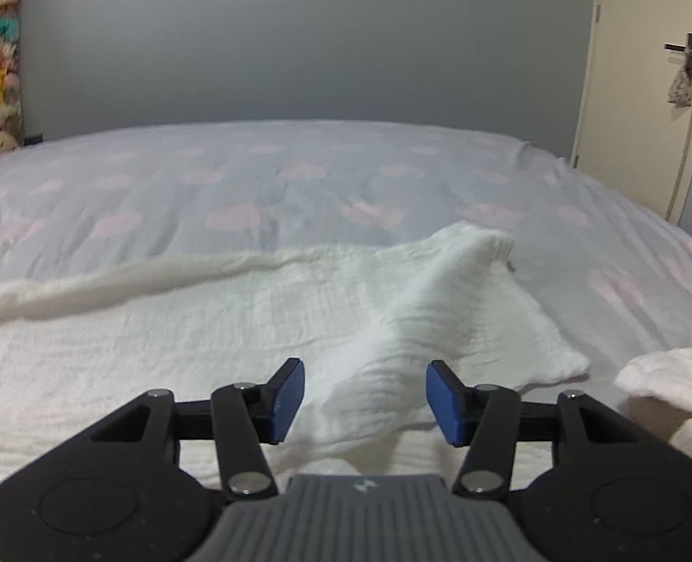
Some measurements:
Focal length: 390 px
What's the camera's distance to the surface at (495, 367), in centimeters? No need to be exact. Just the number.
23
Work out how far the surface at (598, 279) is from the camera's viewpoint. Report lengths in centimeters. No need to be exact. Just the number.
33
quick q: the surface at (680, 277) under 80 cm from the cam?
yes
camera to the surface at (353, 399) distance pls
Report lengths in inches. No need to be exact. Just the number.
7
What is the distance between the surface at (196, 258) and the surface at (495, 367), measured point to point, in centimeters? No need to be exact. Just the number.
24
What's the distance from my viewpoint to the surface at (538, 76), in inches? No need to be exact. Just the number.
64
